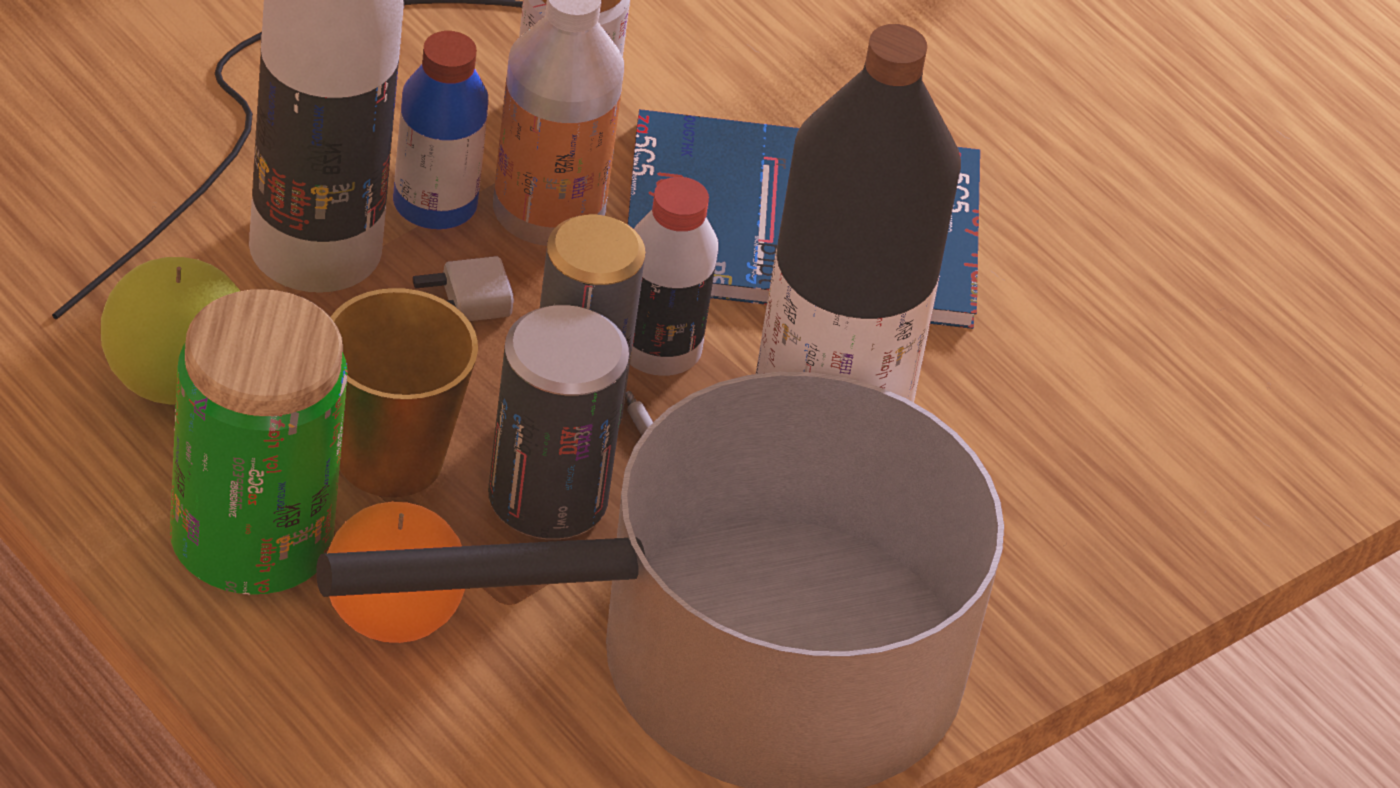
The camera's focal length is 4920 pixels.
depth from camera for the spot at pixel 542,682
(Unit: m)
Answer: That's 2.60 metres.
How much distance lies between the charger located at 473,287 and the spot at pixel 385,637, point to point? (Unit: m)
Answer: Around 0.27 metres.
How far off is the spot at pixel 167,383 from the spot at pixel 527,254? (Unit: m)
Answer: Roughly 0.26 metres in a straight line.
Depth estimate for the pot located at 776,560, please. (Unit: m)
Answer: That's 2.67 metres.
